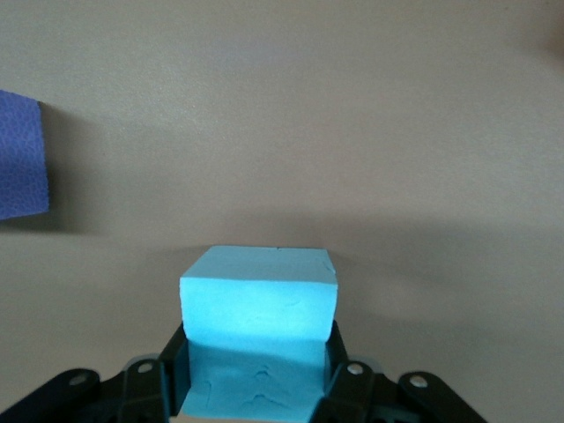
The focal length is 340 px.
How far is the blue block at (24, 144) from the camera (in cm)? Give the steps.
True span ≈ 5.9 cm
Edge pixels: (24, 97), (24, 215)
Apparent span = 215 - 97 = 118 px
Depth = focal length × true span / apparent span = 340 × 5.9 / 118 = 17.0 cm
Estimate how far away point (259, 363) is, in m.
0.137
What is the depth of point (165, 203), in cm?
18.8
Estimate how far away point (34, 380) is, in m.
0.203
